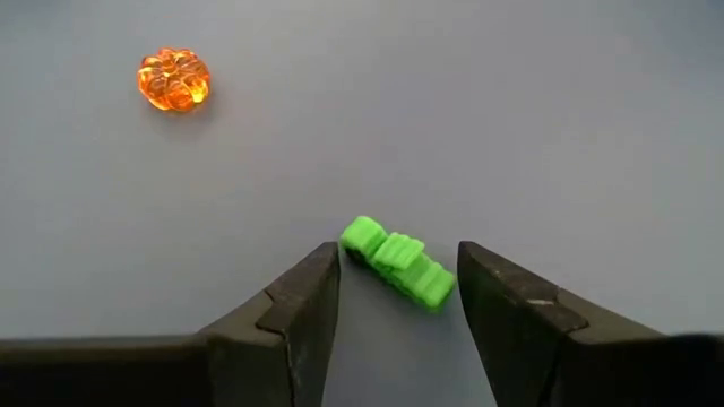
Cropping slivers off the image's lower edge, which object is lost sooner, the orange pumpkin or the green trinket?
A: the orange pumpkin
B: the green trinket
B: the green trinket
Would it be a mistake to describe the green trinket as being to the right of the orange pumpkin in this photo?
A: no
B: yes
A: no
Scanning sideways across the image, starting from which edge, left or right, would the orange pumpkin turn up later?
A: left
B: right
B: right
